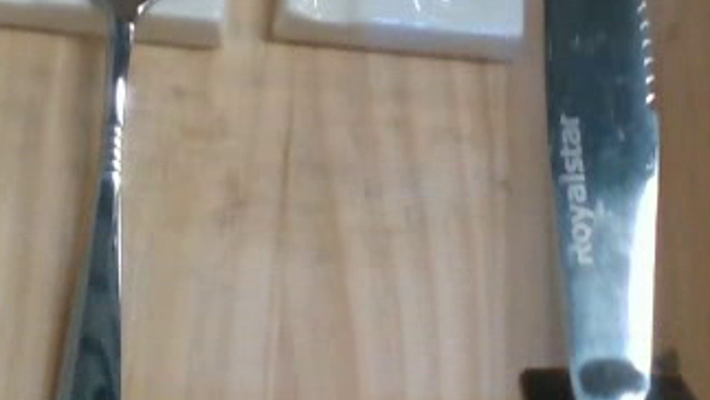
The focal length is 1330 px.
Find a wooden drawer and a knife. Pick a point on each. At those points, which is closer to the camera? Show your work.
Wooden drawer: at (344, 304), depth ≈ 38.6 cm
Knife: at (601, 117), depth ≈ 18.2 cm
Depths: 18.2 < 38.6
Closer: knife
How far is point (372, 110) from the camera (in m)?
0.405
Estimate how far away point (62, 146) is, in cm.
38.6
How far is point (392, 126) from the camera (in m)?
0.405
